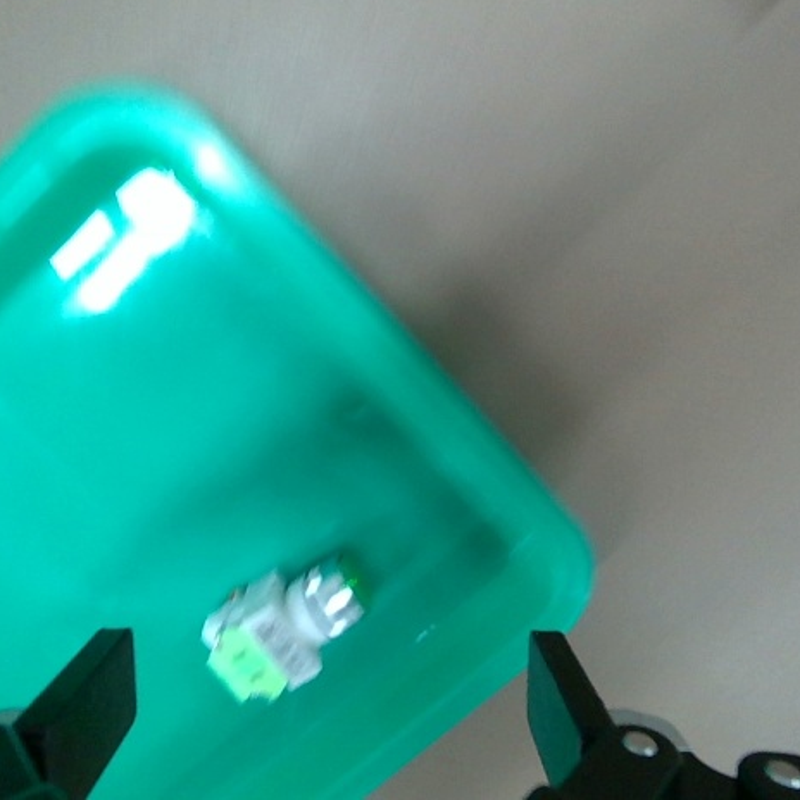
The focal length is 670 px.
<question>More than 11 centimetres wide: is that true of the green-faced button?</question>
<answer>no</answer>
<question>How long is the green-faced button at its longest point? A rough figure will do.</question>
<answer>Somewhere around 7 centimetres.</answer>
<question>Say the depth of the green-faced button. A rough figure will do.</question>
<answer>Estimated at 26 centimetres.</answer>
